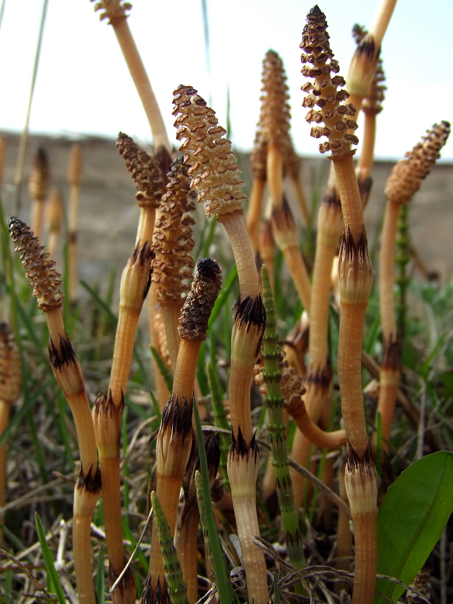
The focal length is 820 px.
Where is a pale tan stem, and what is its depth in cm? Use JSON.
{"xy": [74, 394], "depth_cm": 17.4}
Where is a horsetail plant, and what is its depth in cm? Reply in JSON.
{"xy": [278, 431], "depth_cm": 16.4}
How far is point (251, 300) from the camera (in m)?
0.156
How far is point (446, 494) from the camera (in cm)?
17.4
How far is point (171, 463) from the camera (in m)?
0.160
